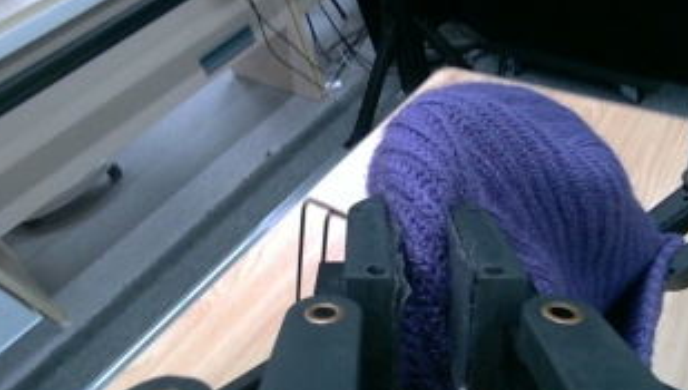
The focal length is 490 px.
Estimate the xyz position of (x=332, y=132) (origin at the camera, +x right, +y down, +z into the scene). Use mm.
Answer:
(-37, -220, 1732)

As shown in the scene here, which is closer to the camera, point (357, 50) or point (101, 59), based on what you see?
point (101, 59)

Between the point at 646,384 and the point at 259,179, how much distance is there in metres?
1.634

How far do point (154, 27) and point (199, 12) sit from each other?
0.146 metres

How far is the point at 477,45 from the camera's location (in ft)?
5.772

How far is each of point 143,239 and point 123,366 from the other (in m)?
0.445

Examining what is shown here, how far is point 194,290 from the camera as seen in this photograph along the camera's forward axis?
4.560ft

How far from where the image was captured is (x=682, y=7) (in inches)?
47.84

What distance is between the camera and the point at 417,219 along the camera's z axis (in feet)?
0.322

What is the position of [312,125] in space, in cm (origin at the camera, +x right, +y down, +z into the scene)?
(-11.1, -25.1, 178.6)

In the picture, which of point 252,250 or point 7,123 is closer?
point 252,250

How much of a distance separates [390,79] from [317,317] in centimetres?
194.5

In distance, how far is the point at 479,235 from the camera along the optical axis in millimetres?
88

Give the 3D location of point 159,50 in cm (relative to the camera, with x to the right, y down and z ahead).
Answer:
(-51.8, -40.6, 139.3)

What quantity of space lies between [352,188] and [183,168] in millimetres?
1323

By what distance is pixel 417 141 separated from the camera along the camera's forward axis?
0.118m

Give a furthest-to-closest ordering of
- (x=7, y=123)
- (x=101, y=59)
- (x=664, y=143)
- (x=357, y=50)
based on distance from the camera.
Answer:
(x=357, y=50) > (x=101, y=59) > (x=7, y=123) > (x=664, y=143)

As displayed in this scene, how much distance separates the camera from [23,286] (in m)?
1.337

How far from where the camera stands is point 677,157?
0.520 metres

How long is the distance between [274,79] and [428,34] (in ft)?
2.221

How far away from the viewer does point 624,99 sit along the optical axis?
4.874 ft

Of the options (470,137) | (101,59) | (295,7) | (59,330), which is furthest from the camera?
(295,7)
